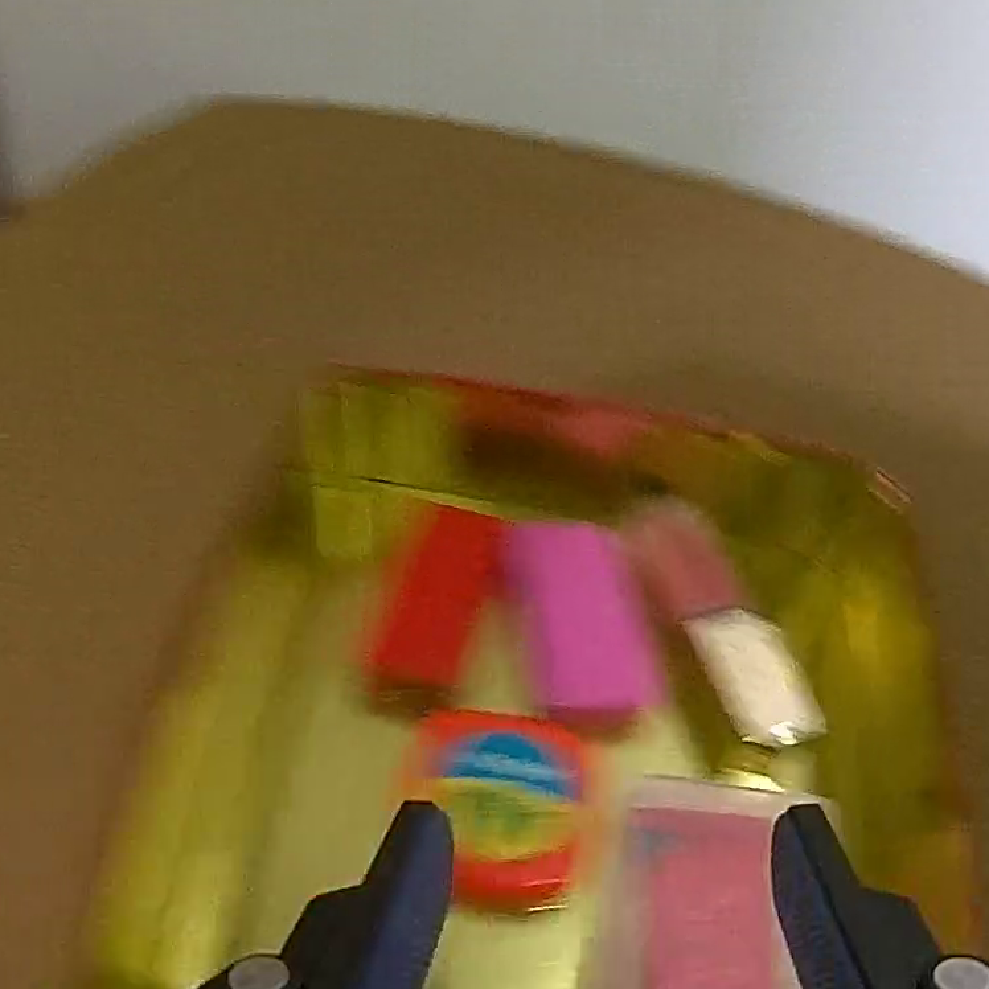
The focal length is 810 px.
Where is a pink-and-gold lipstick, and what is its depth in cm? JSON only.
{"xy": [731, 635], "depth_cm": 22.9}
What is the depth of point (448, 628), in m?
0.227
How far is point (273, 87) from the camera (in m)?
0.485
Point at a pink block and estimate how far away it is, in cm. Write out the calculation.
Location: (585, 635)
Edges: (520, 637), (641, 609)
Apparent size = √((641 − 520)² + (637 − 609)²) = 124 px
Real size ≈ 3.6 cm
Depth = focal length × real size / apparent size = 810 × 3.6 / 124 = 23.5 cm
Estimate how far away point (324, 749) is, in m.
0.216
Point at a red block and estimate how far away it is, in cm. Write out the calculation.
Location: (431, 618)
Edges: (403, 716), (467, 511)
Apparent size = √((467 − 403)² + (716 − 511)²) = 215 px
Real size ≈ 6.6 cm
Depth = focal length × real size / apparent size = 810 × 6.6 / 215 = 24.9 cm
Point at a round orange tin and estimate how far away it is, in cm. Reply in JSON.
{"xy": [508, 805], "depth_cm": 18.9}
